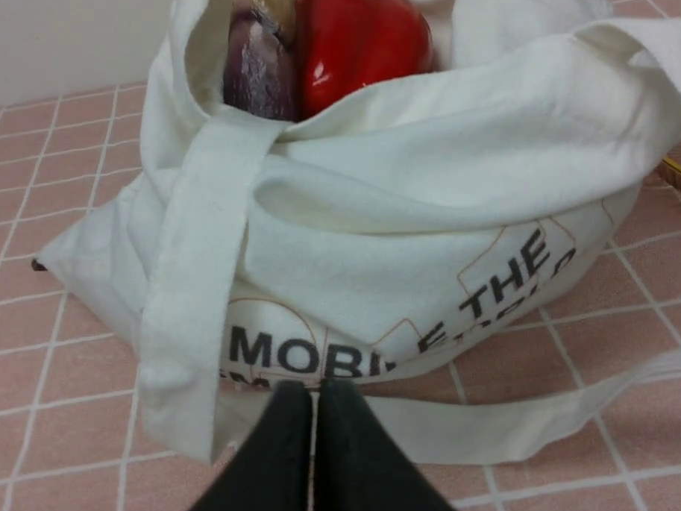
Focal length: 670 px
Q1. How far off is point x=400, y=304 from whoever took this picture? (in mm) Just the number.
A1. 174

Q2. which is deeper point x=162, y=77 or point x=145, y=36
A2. point x=145, y=36

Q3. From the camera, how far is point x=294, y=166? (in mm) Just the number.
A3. 174

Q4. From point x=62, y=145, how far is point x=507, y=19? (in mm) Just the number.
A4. 354

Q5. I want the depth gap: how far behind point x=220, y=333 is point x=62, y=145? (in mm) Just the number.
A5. 293

